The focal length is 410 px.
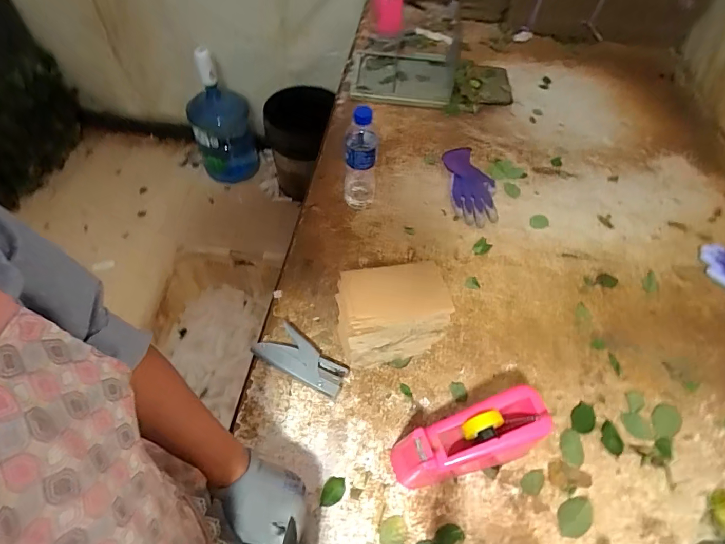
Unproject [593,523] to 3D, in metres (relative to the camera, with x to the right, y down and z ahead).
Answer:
(0.312, 0.340, 0.552)

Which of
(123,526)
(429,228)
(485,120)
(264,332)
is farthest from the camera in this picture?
(485,120)

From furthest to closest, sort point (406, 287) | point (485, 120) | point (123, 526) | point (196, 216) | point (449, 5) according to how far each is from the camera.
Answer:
point (196, 216) → point (449, 5) → point (485, 120) → point (406, 287) → point (123, 526)

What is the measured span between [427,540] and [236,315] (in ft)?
3.13

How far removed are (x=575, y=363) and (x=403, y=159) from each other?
0.55 m

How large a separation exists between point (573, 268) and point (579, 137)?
481 mm

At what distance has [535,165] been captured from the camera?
95.2 cm

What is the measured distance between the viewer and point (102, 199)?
1.83 metres

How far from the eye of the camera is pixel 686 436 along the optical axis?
621 mm

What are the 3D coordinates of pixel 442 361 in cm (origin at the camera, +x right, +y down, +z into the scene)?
(13.2, 14.7, 67.5)

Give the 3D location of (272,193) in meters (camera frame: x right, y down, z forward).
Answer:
(-0.416, -0.364, 1.887)

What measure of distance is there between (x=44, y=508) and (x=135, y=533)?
2.75 inches

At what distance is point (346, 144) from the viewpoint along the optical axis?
28.91 inches

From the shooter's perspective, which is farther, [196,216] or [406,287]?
[196,216]

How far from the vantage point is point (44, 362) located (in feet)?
0.75

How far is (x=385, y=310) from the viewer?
1.875 feet

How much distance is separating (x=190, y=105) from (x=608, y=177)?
157.8 cm

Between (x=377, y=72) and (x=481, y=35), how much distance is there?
0.40 meters

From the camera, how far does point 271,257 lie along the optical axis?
1299 millimetres

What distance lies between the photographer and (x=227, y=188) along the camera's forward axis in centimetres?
196.0

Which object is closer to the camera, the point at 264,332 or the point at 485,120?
the point at 264,332

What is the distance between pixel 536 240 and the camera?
0.83 meters
